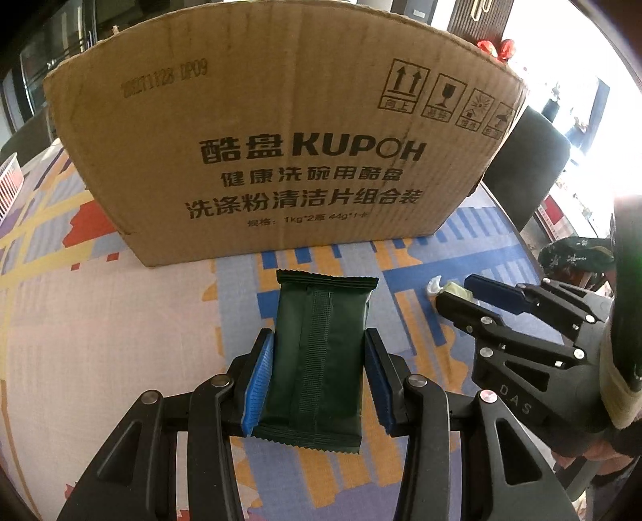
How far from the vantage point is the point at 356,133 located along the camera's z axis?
0.091 meters

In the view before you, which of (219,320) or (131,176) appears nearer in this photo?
(131,176)

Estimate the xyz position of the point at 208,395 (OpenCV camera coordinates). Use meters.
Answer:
(-0.036, 0.040, 0.068)

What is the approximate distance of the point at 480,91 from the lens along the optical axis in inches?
2.73

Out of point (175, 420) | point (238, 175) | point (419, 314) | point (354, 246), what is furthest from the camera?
point (354, 246)

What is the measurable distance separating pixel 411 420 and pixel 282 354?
67 millimetres

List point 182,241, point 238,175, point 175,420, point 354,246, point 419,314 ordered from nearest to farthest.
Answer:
1. point 175,420
2. point 238,175
3. point 182,241
4. point 419,314
5. point 354,246

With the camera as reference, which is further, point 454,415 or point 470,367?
point 470,367

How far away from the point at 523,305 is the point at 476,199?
0.538 ft

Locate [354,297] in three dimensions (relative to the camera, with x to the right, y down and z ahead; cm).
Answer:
(1.8, 1.2, 12.1)

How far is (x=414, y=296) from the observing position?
16.5cm

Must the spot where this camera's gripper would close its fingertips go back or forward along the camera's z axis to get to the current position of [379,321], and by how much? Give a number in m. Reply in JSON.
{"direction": "forward", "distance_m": 0.023}

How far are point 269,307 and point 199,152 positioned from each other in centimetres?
9.8

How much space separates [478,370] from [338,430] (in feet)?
0.236

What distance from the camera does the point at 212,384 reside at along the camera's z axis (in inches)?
2.89

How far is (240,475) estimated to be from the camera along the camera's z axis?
3.81 inches

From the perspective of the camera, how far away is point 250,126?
0.080 metres

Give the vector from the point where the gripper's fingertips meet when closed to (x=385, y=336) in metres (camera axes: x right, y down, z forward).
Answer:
(0.043, 0.005, 0.018)

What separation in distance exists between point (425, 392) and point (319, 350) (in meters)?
0.055

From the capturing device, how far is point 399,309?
0.520 ft

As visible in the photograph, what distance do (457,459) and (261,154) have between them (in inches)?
8.24

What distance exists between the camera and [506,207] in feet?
1.549

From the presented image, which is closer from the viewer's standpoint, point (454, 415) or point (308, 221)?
point (454, 415)

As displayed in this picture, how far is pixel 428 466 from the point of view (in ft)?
0.134

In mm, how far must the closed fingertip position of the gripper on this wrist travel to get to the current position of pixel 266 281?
52

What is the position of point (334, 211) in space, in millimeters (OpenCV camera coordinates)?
(9, -35, 138)

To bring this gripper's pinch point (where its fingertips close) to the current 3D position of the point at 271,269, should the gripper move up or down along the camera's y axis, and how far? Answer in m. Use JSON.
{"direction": "up", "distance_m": 0.037}
